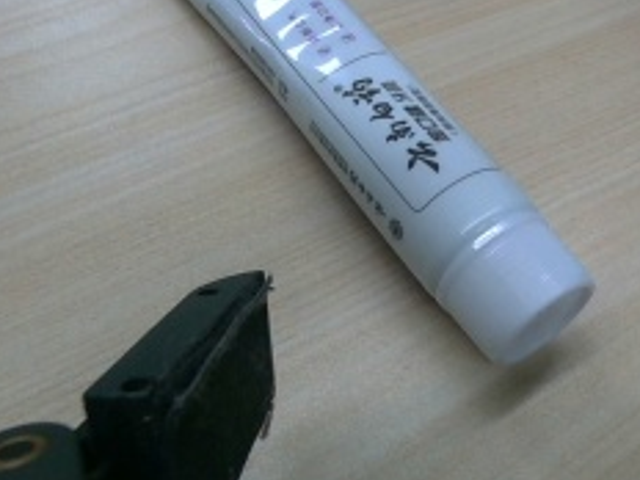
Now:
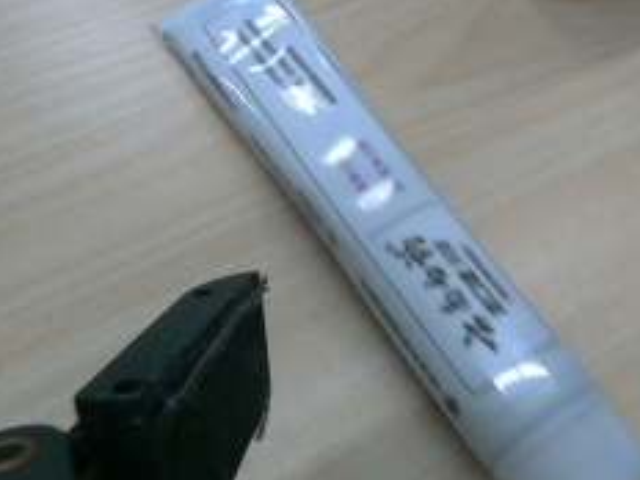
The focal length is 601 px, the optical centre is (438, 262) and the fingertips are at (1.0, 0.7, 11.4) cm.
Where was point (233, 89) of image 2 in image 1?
out of view
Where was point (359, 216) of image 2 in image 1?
[310, 63]
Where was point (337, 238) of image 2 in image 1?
[288, 87]
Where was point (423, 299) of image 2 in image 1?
[371, 132]
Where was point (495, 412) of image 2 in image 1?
[436, 226]
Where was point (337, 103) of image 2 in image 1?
out of view
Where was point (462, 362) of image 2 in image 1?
[405, 183]
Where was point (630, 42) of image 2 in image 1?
out of view
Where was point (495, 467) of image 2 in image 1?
[437, 288]
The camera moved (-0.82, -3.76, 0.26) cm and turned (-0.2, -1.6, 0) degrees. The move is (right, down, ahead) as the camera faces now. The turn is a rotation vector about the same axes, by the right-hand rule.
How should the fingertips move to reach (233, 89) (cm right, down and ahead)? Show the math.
Match in image 1: out of view, so can't triangulate
Depth ≈ 17.3 cm
Right of the camera = (x - centre x) · depth / focal length = (233 - 438) · 17.3 / 601 = -5.9 cm
Down from the camera = (y - centre y) · depth / focal length = (89 - 262) · 17.3 / 601 = -5.0 cm
From the fingertips = (right, down, depth) - fingertips = (-5.9, -5.0, 17.3) - (1.0, 0.7, 11.4) = (-6.9, -5.7, 5.9) cm
Would closing now pinch that exact spot? no
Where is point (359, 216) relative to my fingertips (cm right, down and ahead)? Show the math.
Match in image 1: (310, 63)
Lens distortion: small
Without the rotation = (310, 63) rotated by (0.2, 1.6, 0) degrees = (327, 62)
Shift in y = 62 - 216 = -154 px
Pixels from centre = 62 - 262 = -200 px
Depth = (focal length · move down - pixels from centre · move ahead) / shift = (601 · (-3.76) - (-200) · 0.26) / (-154) = (-2259.76 - (-52)) / (-154) = -2207.76 / (-154) = 14.3 cm
Right of the camera = (x - centre x) · depth / focal length = (359 - 438) · 14.3 / 601 = -1.9 cm
Down from the camera = (y - centre y) · depth / focal length = (216 - 262) · 14.3 / 601 = -1.1 cm
From the fingertips = (right, down, depth) - fingertips = (-1.9, -1.1, 14.3) - (1.0, 0.7, 11.4) = (-2.9, -1.8, 2.9) cm
Would closing now pinch that exact spot? no
